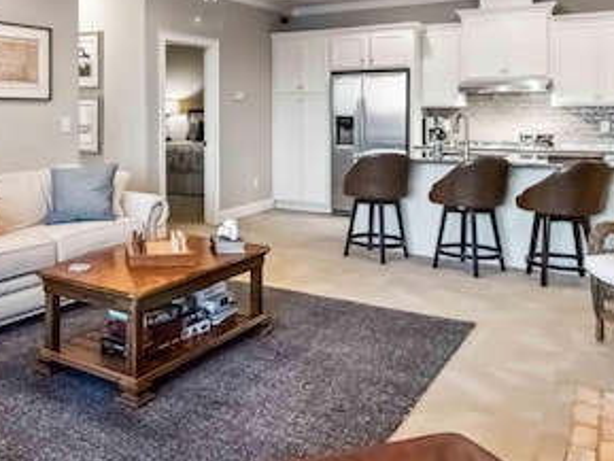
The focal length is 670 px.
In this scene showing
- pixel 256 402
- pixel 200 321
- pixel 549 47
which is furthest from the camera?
pixel 549 47

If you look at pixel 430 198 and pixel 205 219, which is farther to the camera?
pixel 205 219

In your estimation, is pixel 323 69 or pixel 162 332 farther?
pixel 323 69

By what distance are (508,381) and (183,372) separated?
4.85 ft

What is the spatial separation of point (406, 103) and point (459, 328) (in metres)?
3.98

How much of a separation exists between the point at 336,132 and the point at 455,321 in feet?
13.4

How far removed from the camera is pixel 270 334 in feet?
12.3

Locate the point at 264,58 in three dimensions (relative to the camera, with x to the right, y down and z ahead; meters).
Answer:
(-0.53, -2.11, 8.06)

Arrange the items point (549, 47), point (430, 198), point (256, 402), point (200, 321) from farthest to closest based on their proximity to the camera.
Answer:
point (549, 47) > point (430, 198) > point (200, 321) > point (256, 402)

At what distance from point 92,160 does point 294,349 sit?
3.71m

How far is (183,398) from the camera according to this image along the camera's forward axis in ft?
9.39

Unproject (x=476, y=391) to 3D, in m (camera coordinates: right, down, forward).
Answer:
(0.71, 0.69, 3.20)

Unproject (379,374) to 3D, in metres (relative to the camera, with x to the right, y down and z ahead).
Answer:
(0.31, 0.66, 3.30)

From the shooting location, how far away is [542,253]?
16.7 ft

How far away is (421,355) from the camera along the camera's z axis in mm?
3588

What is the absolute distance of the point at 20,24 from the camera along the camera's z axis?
4434mm

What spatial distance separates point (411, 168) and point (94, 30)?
10.6 feet

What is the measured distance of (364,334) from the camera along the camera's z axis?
12.6 feet

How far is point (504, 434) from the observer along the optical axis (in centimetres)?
280

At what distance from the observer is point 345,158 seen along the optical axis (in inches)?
309

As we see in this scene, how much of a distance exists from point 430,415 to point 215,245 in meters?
1.35

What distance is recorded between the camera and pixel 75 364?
9.47 feet

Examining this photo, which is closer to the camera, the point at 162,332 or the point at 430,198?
the point at 162,332
